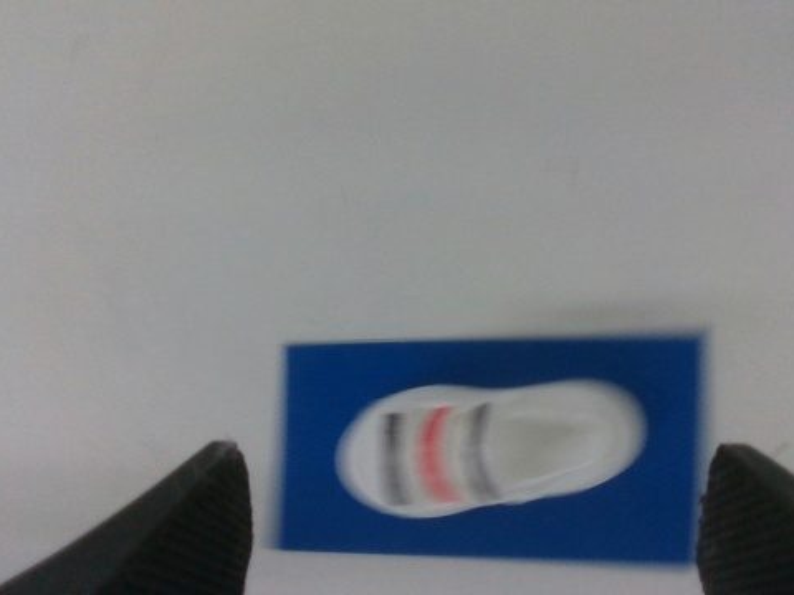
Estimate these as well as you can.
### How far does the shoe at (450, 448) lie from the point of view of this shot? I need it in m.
0.322 m

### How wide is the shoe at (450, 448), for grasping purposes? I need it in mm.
51 mm

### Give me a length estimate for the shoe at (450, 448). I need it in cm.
13.8 cm

